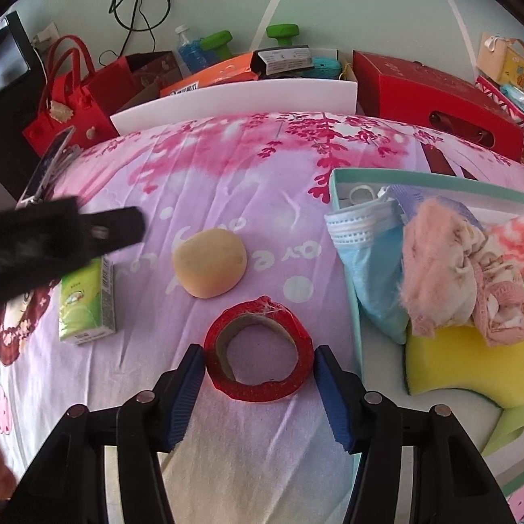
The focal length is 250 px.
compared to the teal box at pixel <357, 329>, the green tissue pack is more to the left in this shot.
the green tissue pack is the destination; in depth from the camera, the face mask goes farther
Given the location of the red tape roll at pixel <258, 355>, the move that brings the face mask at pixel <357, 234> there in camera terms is 42 millimeters to the left, 62 millimeters down and 40 millimeters forward.
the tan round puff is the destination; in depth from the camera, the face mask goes farther
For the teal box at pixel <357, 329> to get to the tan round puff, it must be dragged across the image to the left.
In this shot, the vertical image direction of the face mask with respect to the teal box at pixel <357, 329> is up.
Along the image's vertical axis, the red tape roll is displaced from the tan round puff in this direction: down.
